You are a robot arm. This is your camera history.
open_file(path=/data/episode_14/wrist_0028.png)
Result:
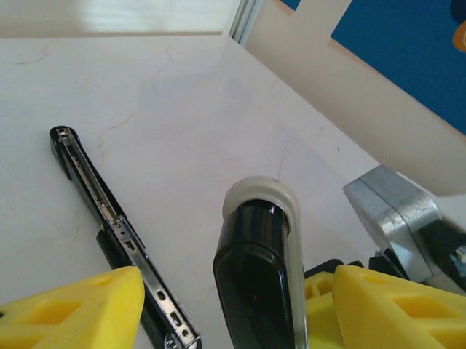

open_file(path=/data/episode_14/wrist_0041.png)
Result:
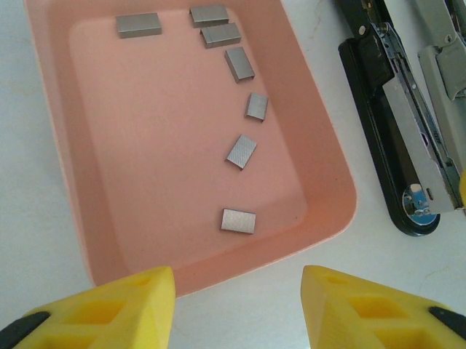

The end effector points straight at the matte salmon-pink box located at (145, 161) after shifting 5.4cm left and 0.6cm up.
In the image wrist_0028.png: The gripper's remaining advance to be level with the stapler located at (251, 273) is 0.6cm.
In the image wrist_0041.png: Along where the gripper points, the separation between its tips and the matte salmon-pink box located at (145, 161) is 8.6cm.
